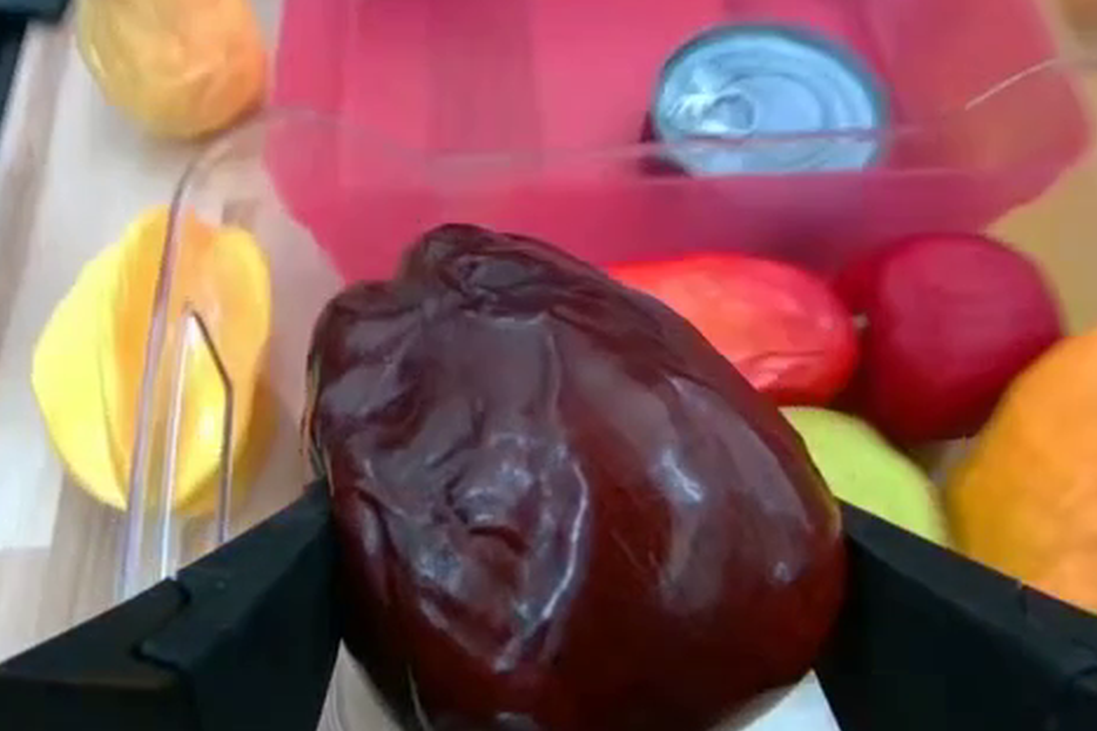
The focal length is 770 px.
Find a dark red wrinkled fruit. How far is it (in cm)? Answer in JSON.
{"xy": [564, 558], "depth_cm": 8.4}
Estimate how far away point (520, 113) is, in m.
0.320
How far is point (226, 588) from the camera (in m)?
0.072
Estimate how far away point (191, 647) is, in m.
0.061
